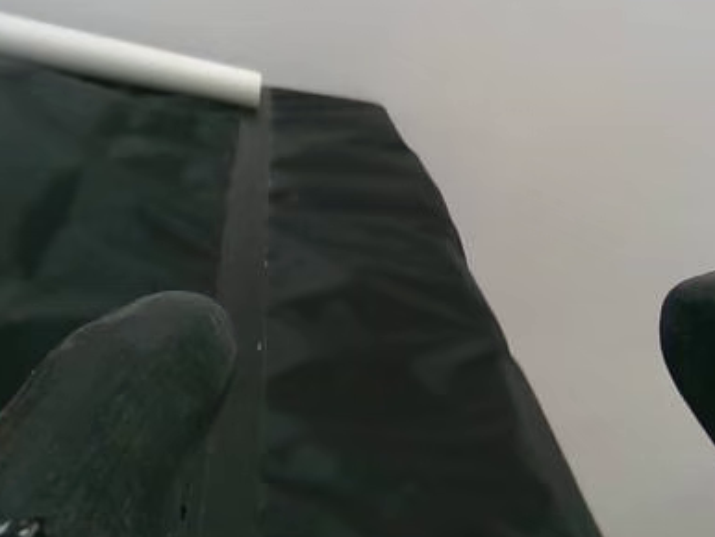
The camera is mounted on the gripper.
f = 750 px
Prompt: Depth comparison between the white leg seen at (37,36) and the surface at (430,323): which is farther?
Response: white leg seen at (37,36)

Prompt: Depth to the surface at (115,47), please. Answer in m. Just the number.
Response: 0.464

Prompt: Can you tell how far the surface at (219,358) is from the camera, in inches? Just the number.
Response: 3.6

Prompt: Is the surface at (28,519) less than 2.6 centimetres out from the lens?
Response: No

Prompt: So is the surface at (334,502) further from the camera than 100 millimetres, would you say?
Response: Yes

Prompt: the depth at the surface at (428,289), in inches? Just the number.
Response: 13.4

